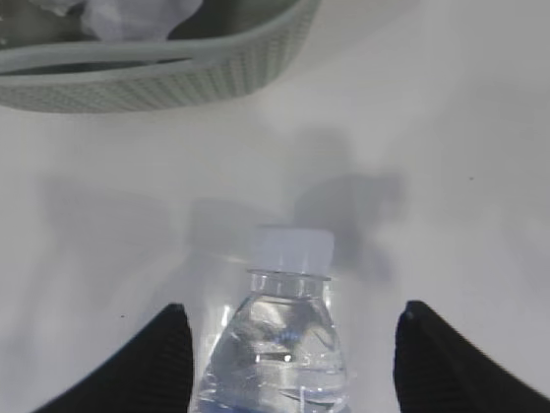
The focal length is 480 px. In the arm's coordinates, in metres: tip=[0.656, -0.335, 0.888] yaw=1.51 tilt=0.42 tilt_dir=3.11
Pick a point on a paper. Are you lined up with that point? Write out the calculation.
Paper: at (128, 17)
Spot straight below the gripper: (289, 282)
Gap right in the image ≈ -0.060 m
Gap up in the image ≈ 0.100 m
Image right, in the arm's axes = (cos(yaw), sin(yaw)) = (cos(1.51), sin(1.51)) = (0.061, 0.998)
Image up, in the arm's axes = (-sin(yaw), cos(yaw)) = (-0.998, 0.061)
Move = gap right × image right + gap up × image up = -0.060 × (0.061, 0.998) + 0.100 × (-0.998, 0.061) = (-0.103, -0.054) m
Goal = tip + move = (0.656, -0.335) + (-0.103, -0.054) = (0.553, -0.389) m
Length of the move = √((-0.103)² + (-0.054)²) = 0.116 m
Lined up (within 0.02 m)? 0.116 ≥ 0.02, so no
